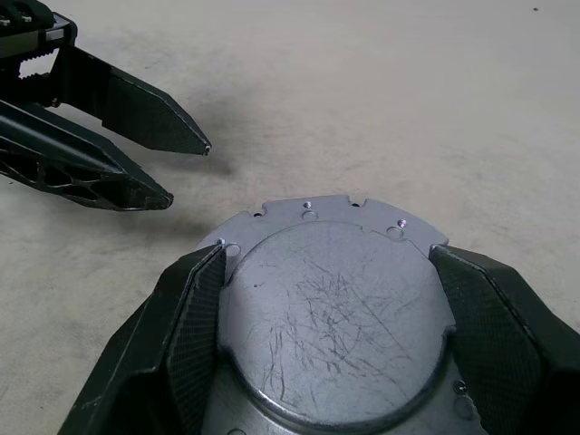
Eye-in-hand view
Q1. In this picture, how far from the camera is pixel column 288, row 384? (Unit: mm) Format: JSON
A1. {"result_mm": 78}

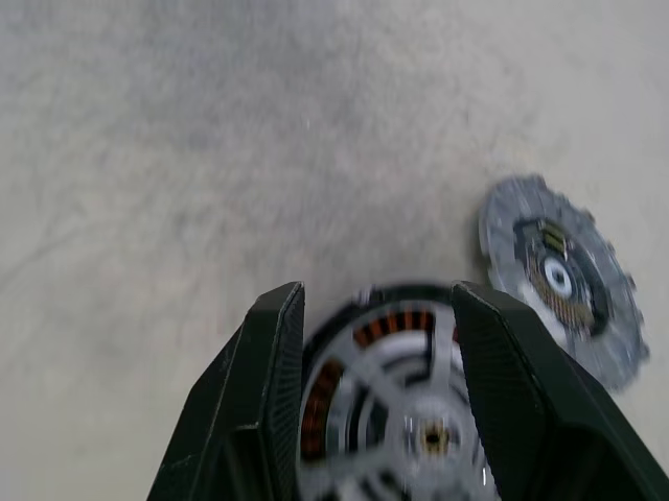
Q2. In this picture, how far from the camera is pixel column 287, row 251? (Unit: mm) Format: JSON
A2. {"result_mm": 141}

